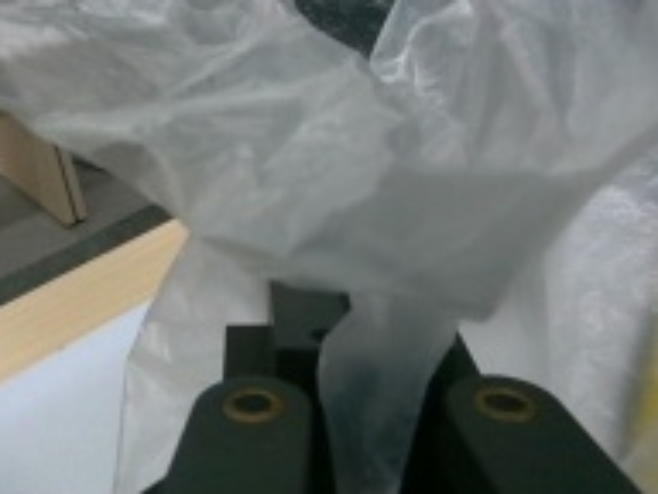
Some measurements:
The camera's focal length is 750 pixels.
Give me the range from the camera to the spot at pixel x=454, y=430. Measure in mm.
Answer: 71 millimetres.
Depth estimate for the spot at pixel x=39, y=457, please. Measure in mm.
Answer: 356 millimetres.
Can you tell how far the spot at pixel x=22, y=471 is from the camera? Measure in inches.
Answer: 13.8 inches.
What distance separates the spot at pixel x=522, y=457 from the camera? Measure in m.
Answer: 0.066 metres.
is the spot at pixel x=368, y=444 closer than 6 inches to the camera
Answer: Yes.
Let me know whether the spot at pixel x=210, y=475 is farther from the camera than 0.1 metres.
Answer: No.
